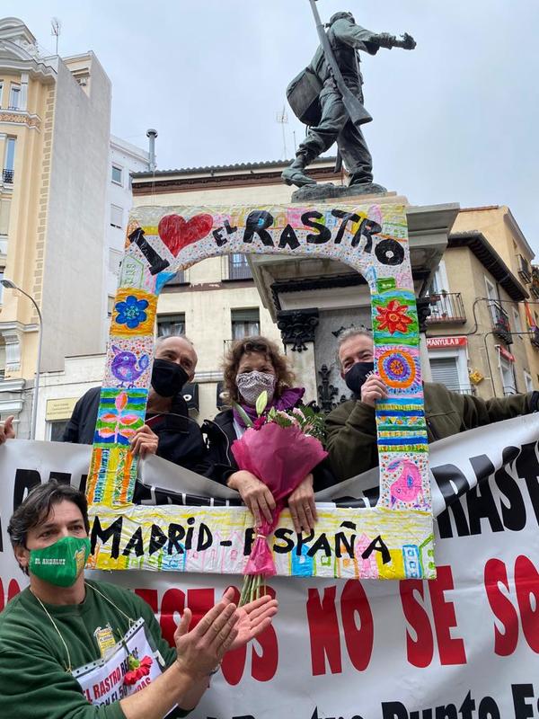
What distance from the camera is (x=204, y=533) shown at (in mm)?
2109

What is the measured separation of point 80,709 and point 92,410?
1584mm

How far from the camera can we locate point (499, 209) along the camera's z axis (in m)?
24.9

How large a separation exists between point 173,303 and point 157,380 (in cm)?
1863

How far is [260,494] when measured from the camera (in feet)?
6.65

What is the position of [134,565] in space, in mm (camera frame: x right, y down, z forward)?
(-497, 758, 2094)

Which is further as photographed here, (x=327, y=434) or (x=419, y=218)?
(x=419, y=218)

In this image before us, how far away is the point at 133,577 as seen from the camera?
7.17 ft

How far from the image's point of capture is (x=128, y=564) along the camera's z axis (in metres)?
2.10

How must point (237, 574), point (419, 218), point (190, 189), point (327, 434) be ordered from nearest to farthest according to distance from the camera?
point (237, 574) → point (327, 434) → point (419, 218) → point (190, 189)

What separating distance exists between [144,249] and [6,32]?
3058 centimetres

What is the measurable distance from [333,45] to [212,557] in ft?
16.1

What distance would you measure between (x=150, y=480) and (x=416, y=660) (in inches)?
45.9

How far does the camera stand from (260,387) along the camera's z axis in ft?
8.75

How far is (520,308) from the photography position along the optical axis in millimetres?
25844

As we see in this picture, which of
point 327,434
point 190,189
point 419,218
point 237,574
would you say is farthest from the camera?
point 190,189

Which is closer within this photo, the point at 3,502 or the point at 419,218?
the point at 3,502

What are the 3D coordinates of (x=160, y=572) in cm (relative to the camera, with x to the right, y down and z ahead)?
(-42, 81, 217)

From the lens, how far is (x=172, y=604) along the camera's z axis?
7.11 feet

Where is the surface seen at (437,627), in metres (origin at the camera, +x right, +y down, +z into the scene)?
(0.61, 0.97, 2.06)

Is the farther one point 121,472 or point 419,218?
point 419,218

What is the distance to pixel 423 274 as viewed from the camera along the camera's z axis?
14.6ft

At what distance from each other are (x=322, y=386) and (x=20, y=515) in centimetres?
278
